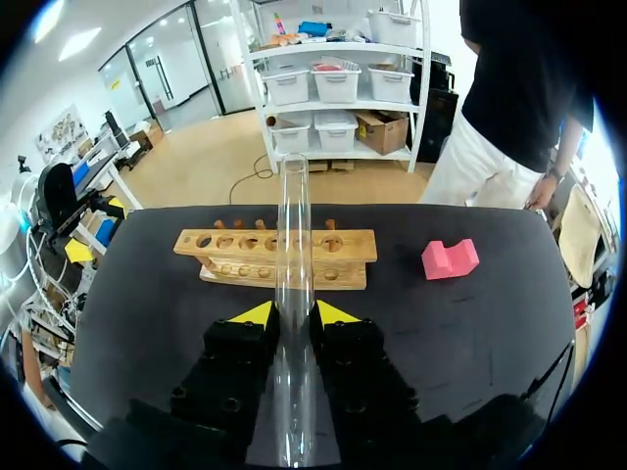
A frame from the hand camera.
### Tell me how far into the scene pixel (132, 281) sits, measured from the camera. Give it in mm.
About 297 mm.

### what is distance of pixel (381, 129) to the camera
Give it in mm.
Somewhere near 1254 mm.

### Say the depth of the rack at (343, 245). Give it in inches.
8.0 in, roughly.

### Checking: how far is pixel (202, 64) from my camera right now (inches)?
The camera is 85.7 in from pixel (202, 64).

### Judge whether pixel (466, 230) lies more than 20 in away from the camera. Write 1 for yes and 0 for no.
0

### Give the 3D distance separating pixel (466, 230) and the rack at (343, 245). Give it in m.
It comes to 0.267 m.

